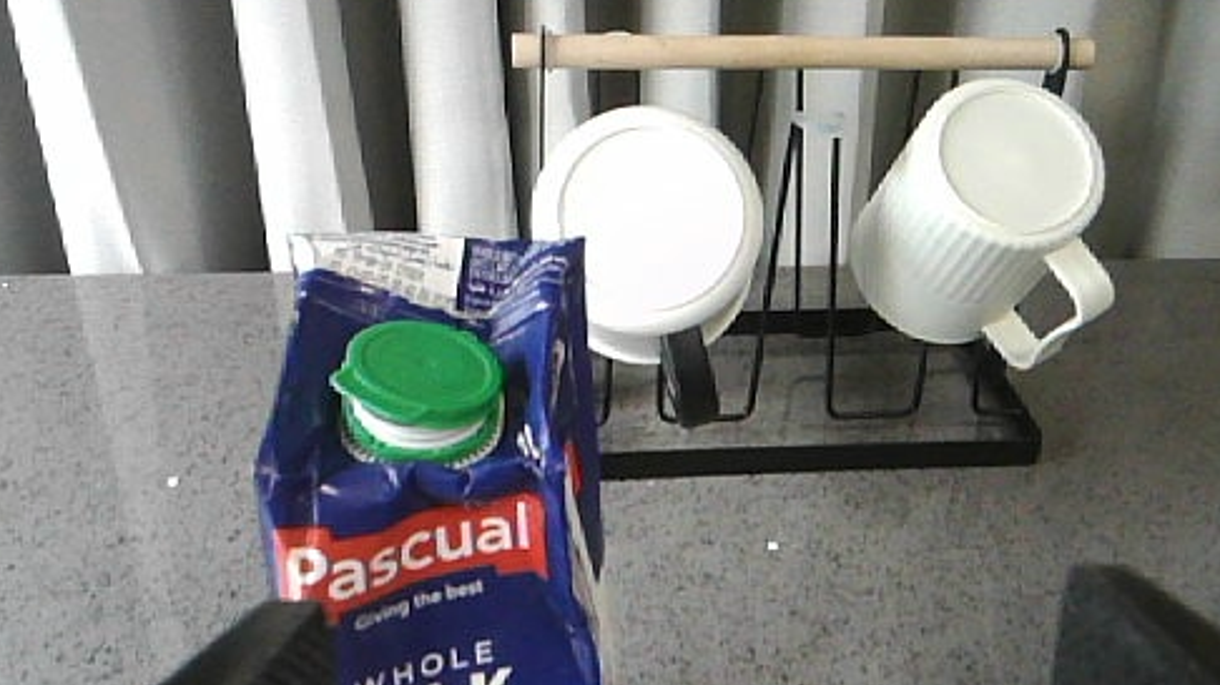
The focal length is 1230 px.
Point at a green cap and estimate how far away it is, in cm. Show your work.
Position in the image: (417, 385)
Opposite edges: (337, 391), (500, 391)
Apparent size = 500 - 337 = 163 px
Actual size ≈ 3.0 cm
Depth = focal length * actual size / apparent size = 1230 * 3.0 / 163 = 22.6 cm
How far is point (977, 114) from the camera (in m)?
0.478
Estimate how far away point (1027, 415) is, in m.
0.568
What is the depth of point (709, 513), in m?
0.515
